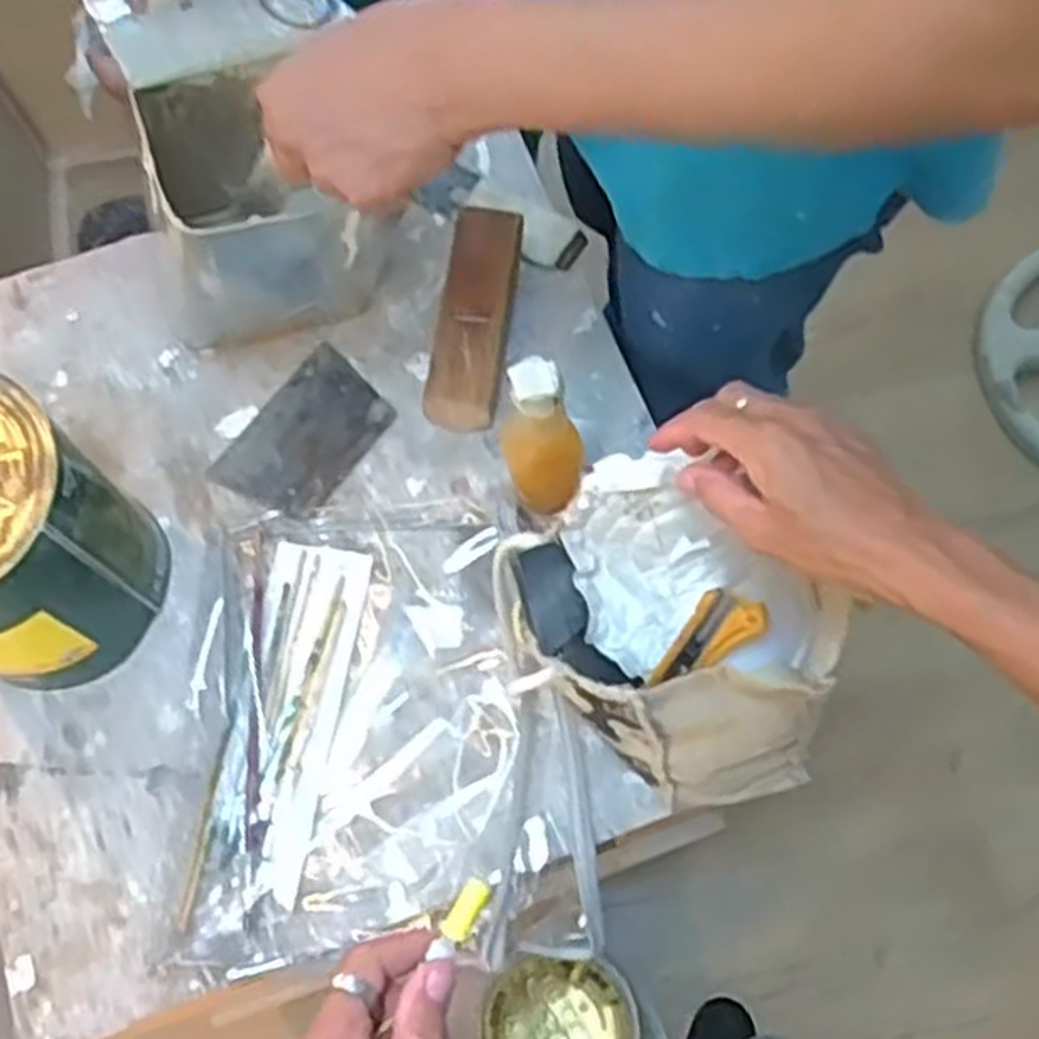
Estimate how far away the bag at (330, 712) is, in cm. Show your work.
Opposite edges: (414, 506), (326, 957)
Real size ≈ 33.0 cm
Size in pixels = √((414 − 326)² + (957 − 506)²) = 460 px
Focal length ≈ 1060 px
Depth = focal length × real size / size in pixels = 1060 × 33.0 / 460 = 76.0 cm
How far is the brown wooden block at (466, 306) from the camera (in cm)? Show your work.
Opposite edges: (496, 209), (455, 432)
Real size ≈ 18.0 cm
Size in pixels = √((496 − 455)² + (432 − 209)²) = 227 px
Depth = focal length × real size / size in pixels = 1060 × 18.0 / 227 = 84.1 cm
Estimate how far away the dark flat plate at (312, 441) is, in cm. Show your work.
Opposite edges: (349, 360), (232, 492)
Real size ≈ 14.3 cm
Size in pixels = √((349 − 232)² + (492 − 360)²) = 176 px
Depth = focal length × real size / size in pixels = 1060 × 14.3 / 176 = 86.1 cm
